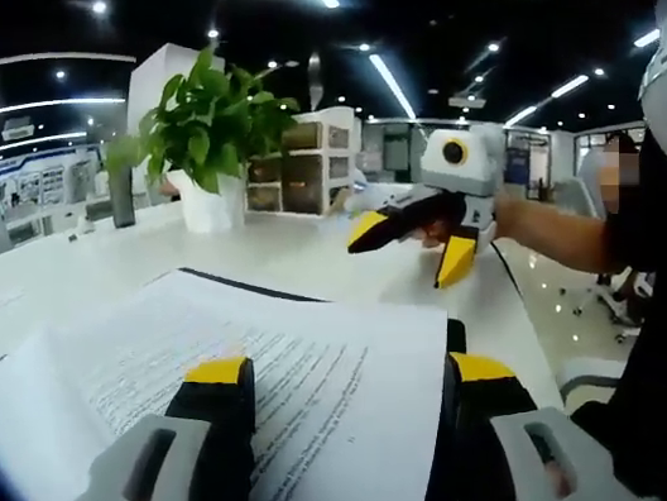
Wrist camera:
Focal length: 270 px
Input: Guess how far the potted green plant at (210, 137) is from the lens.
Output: 0.361 m
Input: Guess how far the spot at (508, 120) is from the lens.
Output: 4.411 m
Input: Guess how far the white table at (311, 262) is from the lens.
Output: 0.325 m
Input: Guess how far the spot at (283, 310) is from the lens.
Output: 0.211 m
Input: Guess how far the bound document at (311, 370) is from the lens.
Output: 0.144 m
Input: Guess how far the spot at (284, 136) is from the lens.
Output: 0.533 m
